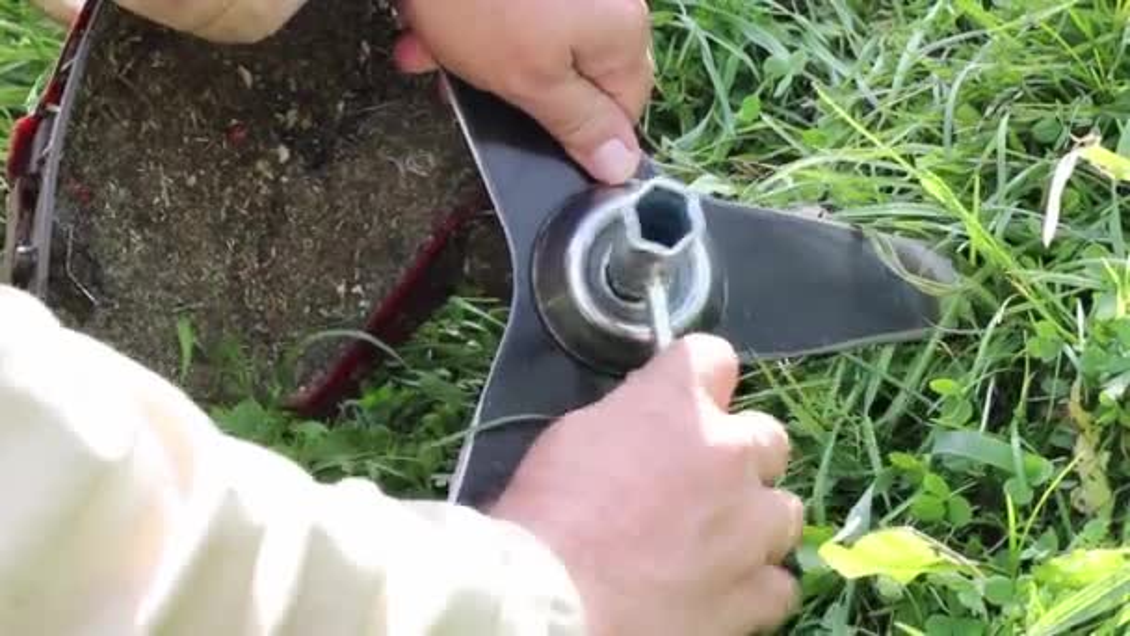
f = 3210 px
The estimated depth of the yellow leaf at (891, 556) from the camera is 1.2 meters.
